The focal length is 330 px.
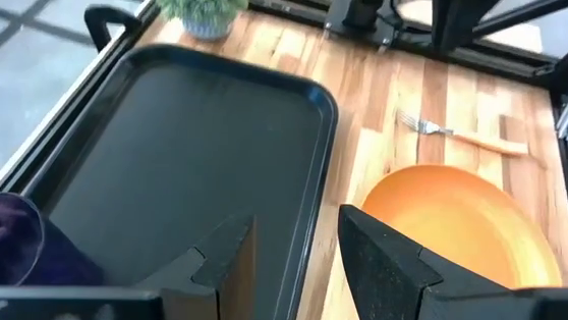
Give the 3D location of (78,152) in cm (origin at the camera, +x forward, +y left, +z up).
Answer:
(45.1, 28.9, 1.1)

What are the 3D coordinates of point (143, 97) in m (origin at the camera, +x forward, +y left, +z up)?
(0.516, 0.224, 0.100)

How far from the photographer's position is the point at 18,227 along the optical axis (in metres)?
0.272

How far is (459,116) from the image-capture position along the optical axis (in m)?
0.572

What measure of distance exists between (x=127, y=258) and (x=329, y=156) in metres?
0.298

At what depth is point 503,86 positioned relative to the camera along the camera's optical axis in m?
0.625

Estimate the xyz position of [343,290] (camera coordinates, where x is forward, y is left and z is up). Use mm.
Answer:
(401, -72, -159)

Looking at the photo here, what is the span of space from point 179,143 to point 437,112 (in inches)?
16.86

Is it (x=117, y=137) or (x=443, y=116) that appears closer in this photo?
(x=117, y=137)

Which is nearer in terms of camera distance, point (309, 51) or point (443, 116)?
point (443, 116)

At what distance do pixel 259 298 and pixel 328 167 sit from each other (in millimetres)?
206

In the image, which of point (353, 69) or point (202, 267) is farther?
point (353, 69)

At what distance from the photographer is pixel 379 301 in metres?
0.077

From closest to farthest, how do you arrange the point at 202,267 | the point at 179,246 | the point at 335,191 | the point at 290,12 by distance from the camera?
the point at 202,267 → the point at 179,246 → the point at 335,191 → the point at 290,12

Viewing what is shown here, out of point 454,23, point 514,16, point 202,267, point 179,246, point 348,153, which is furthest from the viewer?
point 514,16

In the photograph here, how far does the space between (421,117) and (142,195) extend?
0.455 meters

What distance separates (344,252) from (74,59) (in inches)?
81.83

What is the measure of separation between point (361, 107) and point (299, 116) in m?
0.110

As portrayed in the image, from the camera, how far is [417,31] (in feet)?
2.137

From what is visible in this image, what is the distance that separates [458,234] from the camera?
0.456 metres

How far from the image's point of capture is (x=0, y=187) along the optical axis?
1.300ft

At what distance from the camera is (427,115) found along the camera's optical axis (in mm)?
565

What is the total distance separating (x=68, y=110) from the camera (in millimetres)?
470
